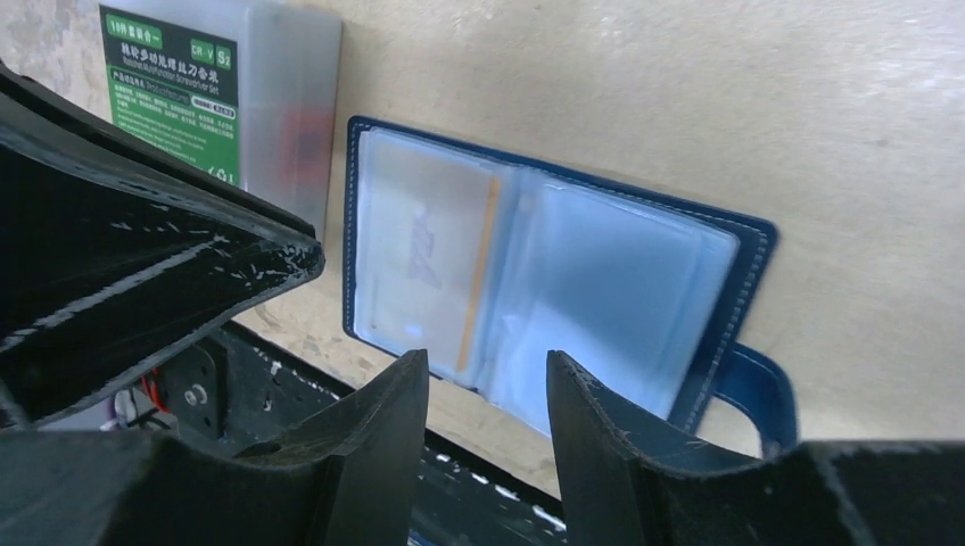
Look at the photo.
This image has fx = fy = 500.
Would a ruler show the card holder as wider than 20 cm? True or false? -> false
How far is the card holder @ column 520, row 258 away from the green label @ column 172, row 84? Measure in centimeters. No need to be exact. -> 14
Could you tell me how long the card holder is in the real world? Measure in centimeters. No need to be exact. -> 16
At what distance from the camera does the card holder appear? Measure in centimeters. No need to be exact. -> 18
